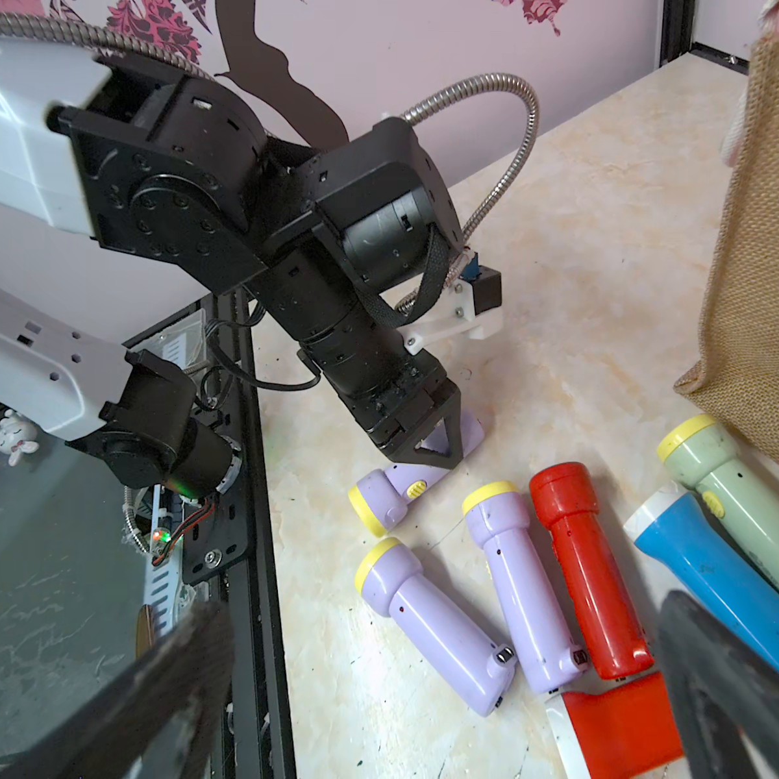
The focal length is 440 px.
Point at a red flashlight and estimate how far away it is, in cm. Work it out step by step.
Position in the image: (561, 488)
Edge pixels: (565, 580), (615, 562)
Span in pixels = sqrt((615 - 565)**2 + (580 - 562)**2) = 53 px
True span ~ 3.4 cm
Depth = focal length * true span / span in pixels = 440 * 3.4 / 53 = 28.2 cm
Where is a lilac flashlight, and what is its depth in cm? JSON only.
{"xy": [552, 658], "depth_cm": 26.1}
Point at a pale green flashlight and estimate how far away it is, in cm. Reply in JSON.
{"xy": [700, 452], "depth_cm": 28.8}
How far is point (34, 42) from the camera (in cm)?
19.0
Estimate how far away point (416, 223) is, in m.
0.218
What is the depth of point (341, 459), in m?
0.430
